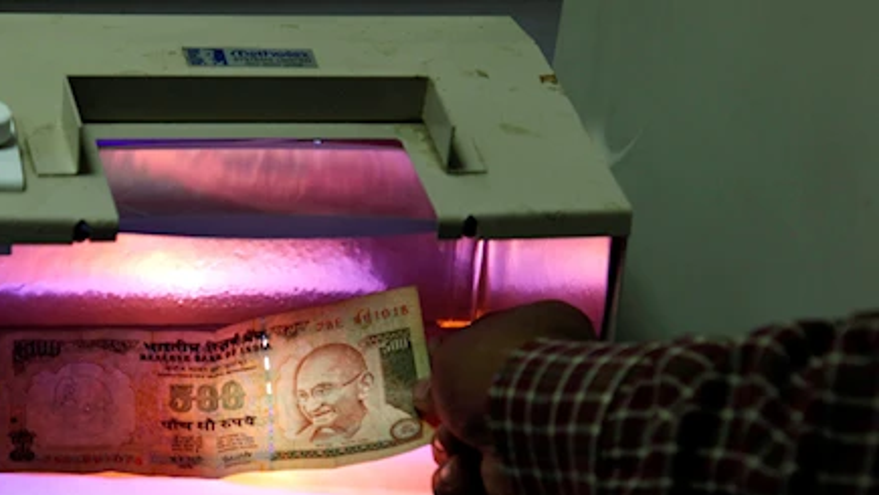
What's the depth to the sticker label on machine (meters)? Reply in plain English.
Answer: Roughly 0.977 m from the viewpoint.
Estimate, in the real 3D scene, the distance from the machine top panel located at 237,91 to the banknote located at 217,392. Report lengths in meters. Reply in plain English.
Answer: Around 0.115 m.
Does the machine top panel lie beyond 0.4 m of the camera?
Answer: Yes.
From this vantage point, how far off is the banknote located at 217,392 (meters)? Reply in plain English.
Answer: I'd say 0.983 m.
distance the sticker label on machine located at 249,57 and the spot at 843,100
Report lengths in meters. Reply in plain English.
Answer: 0.220 m or so.
What distance is the spot at 851,186 from the camera at (meters)? Reply in plain English.
Answer: About 0.944 m from the camera.
Is the camera more than 0.8 m away from the spot at 726,61?
Answer: Yes.
